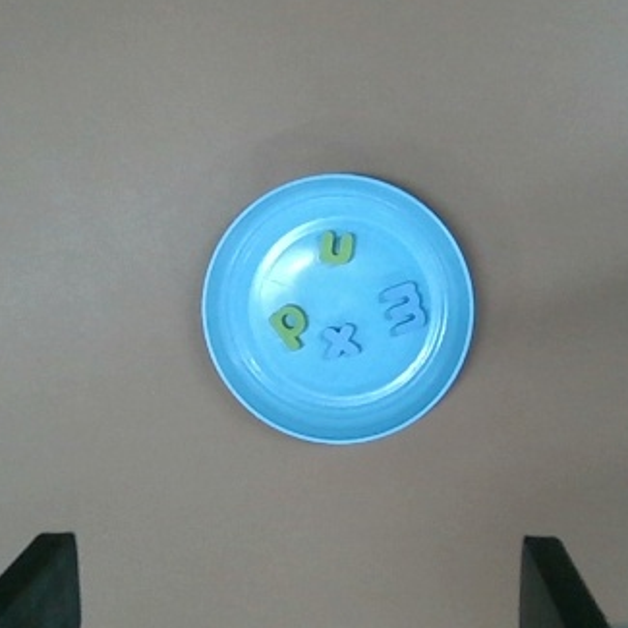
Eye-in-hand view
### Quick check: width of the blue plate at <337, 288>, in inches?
The blue plate at <337, 288> is approximately 7.9 in in width.

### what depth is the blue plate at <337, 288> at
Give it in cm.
Looking through the camera, the blue plate at <337, 288> is about 57.0 cm away.

